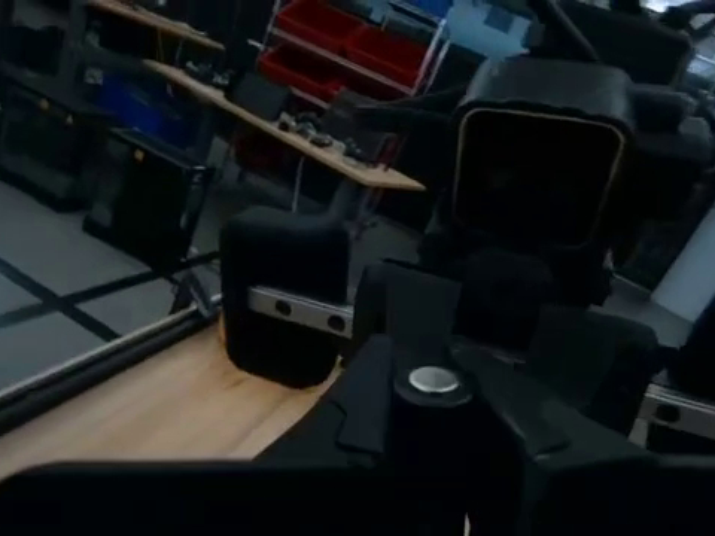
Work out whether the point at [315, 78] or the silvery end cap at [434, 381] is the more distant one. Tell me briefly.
Probably the point at [315, 78].
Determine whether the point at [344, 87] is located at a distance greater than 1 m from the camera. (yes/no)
Yes.
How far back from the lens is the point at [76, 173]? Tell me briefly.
The point at [76, 173] sits about 2.43 m away.
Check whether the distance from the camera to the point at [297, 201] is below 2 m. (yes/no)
No.
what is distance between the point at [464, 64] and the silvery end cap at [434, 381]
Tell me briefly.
They're about 3.82 m apart.
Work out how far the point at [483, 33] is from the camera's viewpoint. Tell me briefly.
The point at [483, 33] sits about 3.64 m away.
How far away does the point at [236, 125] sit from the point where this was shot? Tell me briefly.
Around 3.28 m.
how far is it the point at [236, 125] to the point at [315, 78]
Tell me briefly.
0.64 m
